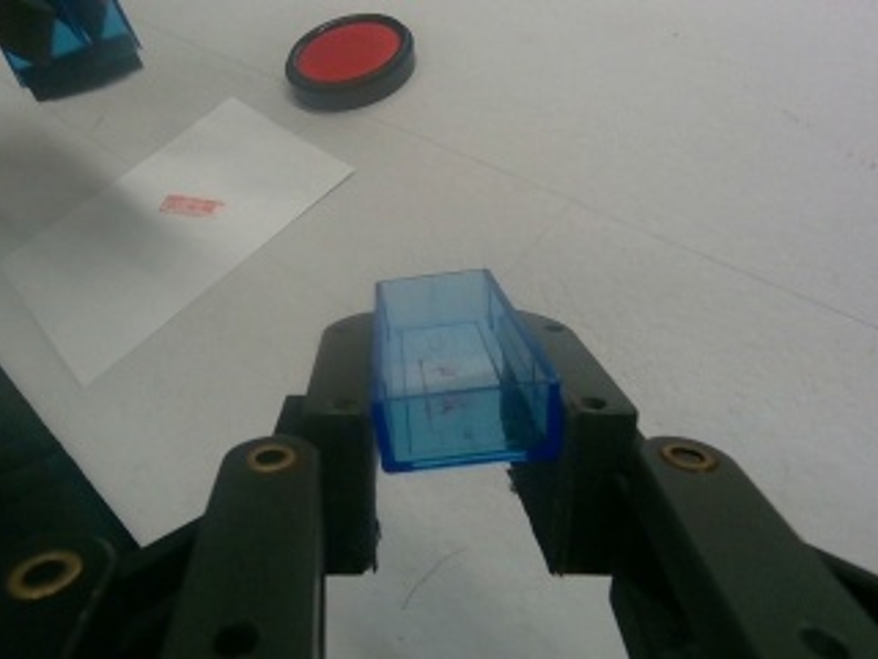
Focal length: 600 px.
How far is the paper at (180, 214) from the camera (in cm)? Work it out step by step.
Physical size ≈ 14.6 cm
Edge pixels: (42, 325), (285, 131)
Apparent size = √((285 − 42)² + (325 − 131)²) = 311 px
Distance = focal length × physical size / apparent size = 600 × 14.6 / 311 = 28.2 cm
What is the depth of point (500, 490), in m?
0.18
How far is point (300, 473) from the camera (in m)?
0.07
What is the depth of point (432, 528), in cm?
17.7
